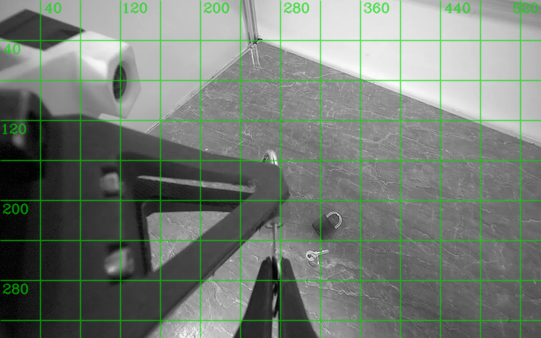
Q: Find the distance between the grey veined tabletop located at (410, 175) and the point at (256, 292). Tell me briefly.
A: The distance is about 0.416 meters.
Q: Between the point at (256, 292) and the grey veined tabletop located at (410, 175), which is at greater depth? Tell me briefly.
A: The grey veined tabletop located at (410, 175) is the farther one.
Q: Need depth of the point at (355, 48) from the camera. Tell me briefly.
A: Estimated at 0.521 meters.
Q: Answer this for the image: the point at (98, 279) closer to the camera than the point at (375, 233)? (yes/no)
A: yes
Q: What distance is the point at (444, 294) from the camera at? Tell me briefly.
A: The camera is 0.283 meters from the point at (444, 294).
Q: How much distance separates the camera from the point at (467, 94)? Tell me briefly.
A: 0.437 meters.
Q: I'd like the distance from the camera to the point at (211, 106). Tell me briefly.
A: The point at (211, 106) sits about 0.513 meters away.
